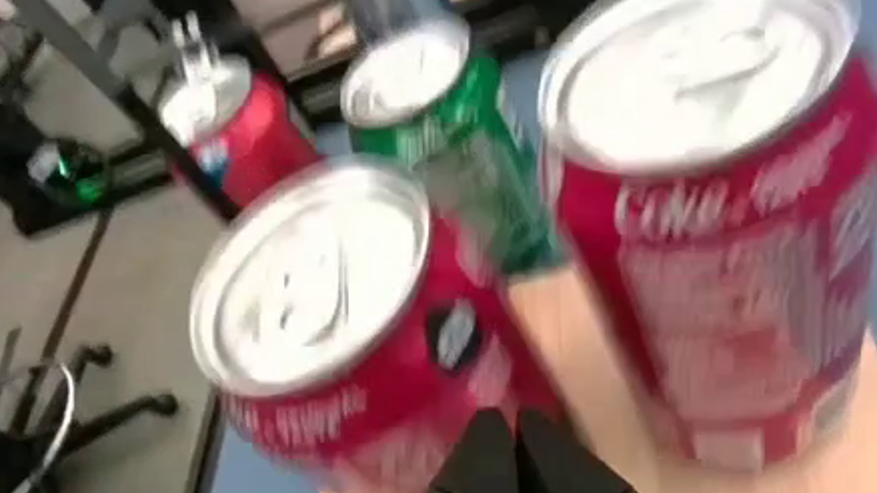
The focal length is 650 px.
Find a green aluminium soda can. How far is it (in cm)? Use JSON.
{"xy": [429, 115], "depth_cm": 22.6}
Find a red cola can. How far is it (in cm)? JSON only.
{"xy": [357, 341], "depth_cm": 10.8}
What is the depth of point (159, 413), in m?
1.543
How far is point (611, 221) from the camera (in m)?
0.117
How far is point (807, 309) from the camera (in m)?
0.125
